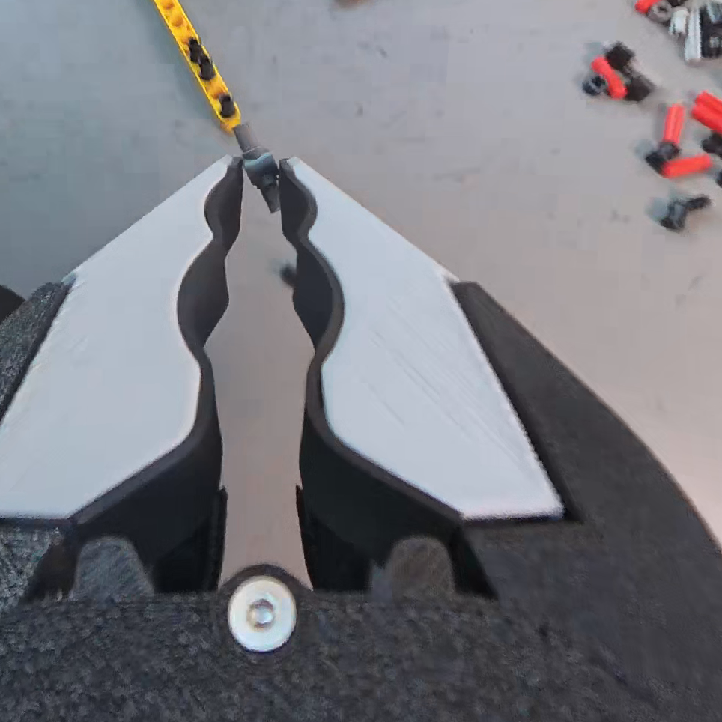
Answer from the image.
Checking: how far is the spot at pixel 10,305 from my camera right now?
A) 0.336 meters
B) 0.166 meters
B)
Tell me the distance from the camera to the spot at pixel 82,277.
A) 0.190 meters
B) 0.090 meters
B)
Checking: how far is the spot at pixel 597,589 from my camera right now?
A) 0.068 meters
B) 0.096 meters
A)
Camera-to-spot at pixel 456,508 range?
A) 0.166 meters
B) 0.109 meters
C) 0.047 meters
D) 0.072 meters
D)
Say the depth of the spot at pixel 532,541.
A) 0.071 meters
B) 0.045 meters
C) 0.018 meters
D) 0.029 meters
A)
